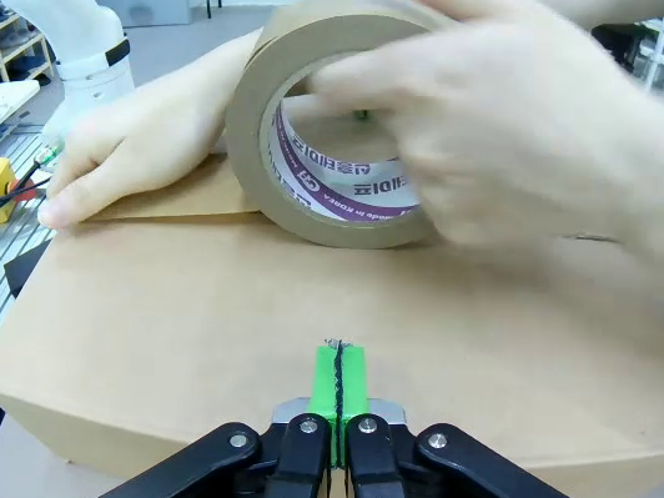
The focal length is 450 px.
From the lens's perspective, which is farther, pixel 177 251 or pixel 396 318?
pixel 177 251

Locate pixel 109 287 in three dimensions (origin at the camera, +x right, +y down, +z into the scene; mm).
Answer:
(-103, 18, 192)

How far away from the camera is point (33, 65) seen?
100.27 inches

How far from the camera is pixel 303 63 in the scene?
0.532 feet

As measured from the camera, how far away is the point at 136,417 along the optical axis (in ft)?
0.49

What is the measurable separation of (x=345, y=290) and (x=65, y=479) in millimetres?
209

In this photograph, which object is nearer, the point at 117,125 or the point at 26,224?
the point at 117,125

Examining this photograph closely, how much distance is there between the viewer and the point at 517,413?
154mm

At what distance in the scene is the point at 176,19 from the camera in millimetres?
3281

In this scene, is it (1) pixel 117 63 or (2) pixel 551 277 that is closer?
(2) pixel 551 277

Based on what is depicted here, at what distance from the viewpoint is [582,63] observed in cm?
12.3

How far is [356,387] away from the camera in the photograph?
12.1 centimetres

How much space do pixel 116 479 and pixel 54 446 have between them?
45mm

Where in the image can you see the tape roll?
(327, 124)

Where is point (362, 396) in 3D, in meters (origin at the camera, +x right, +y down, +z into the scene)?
(0.008, 0.040, 0.118)

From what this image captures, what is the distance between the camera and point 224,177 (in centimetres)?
24.1

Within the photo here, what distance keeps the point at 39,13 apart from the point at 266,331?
1.706 ft

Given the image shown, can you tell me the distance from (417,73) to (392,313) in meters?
0.10
